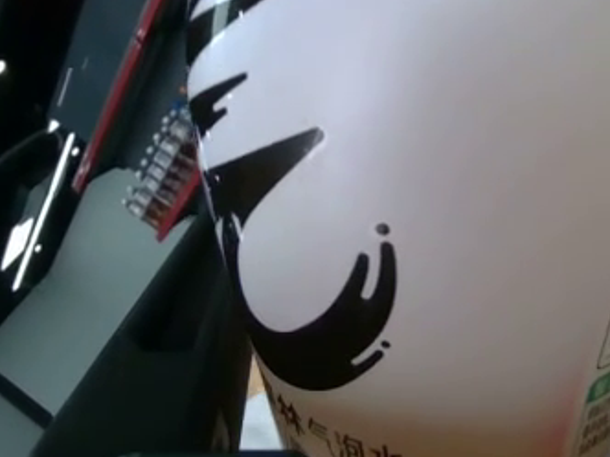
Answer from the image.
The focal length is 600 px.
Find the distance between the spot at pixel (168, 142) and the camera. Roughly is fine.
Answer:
~2.12 m
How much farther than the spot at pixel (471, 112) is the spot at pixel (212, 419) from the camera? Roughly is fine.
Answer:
~0.02 m
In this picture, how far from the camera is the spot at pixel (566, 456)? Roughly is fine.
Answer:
~0.08 m
